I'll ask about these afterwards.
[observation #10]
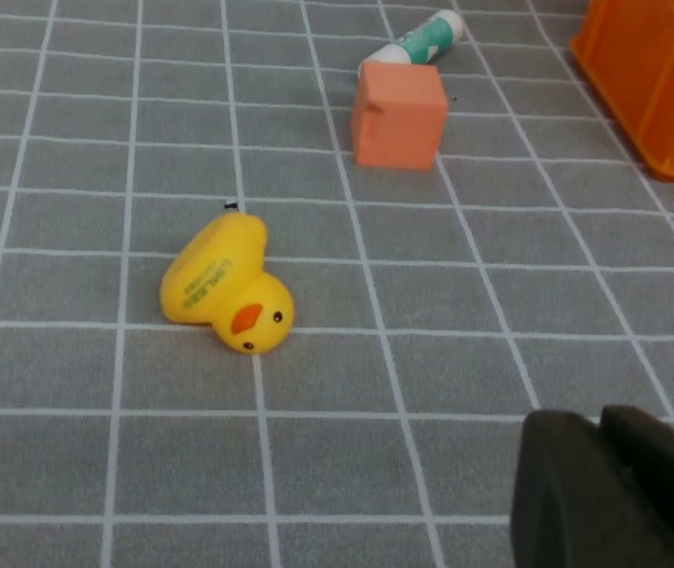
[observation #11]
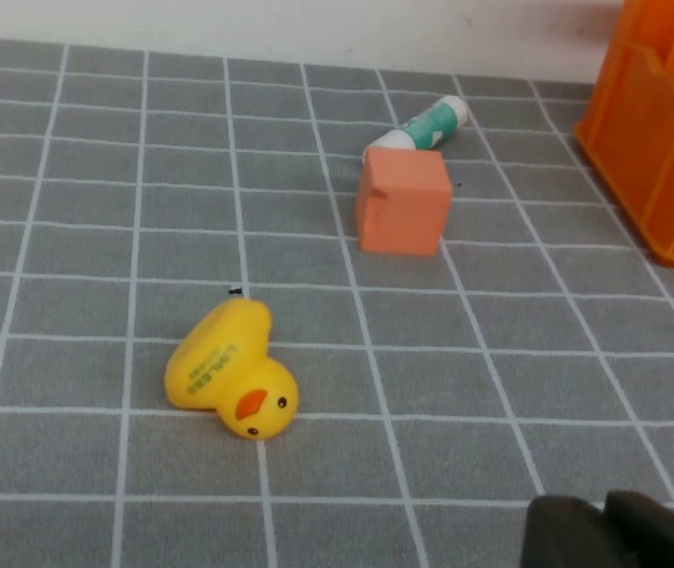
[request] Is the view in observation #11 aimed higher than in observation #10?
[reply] Yes.
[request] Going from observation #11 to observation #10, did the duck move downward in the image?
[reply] No.
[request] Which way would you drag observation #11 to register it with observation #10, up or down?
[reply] Up.
